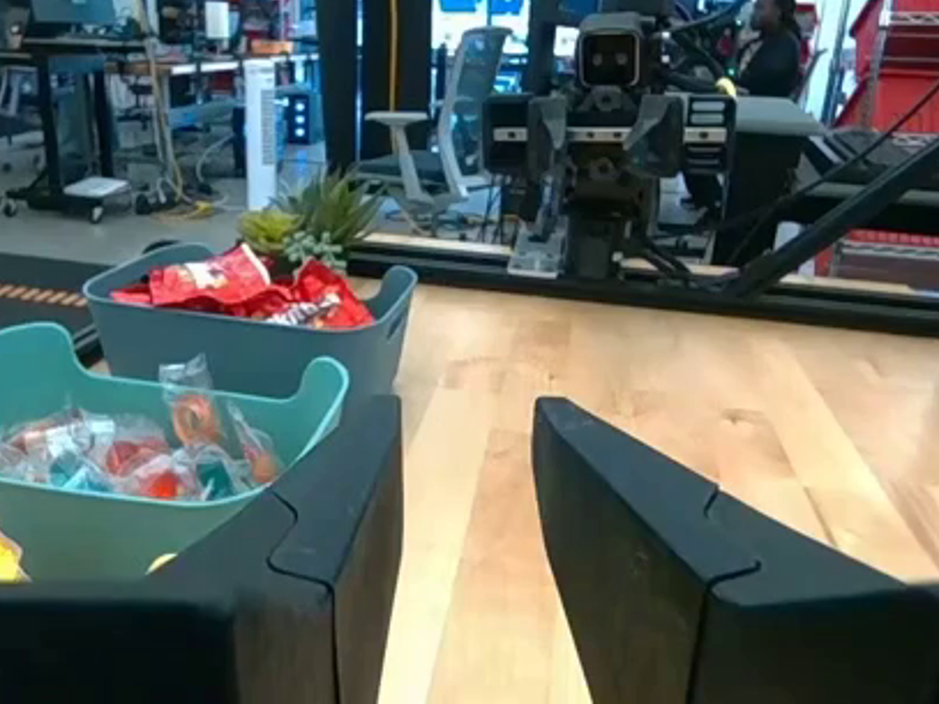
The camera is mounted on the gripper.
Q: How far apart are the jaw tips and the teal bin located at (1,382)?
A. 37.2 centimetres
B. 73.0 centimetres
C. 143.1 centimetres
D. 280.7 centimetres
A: A
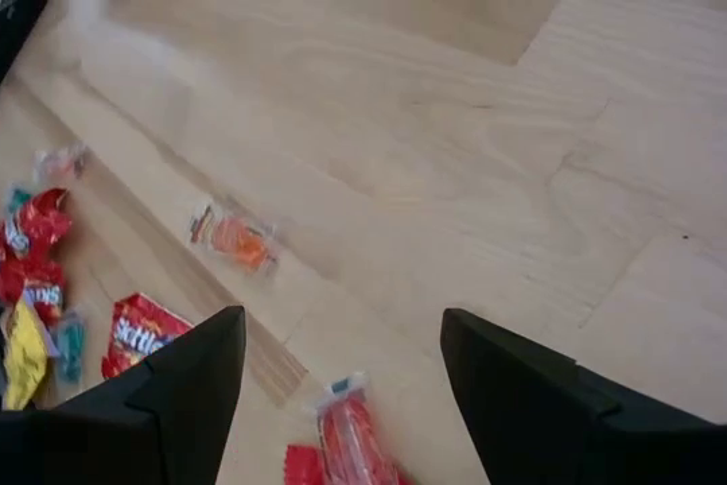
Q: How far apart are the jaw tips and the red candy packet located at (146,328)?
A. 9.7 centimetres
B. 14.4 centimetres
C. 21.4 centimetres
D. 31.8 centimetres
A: C
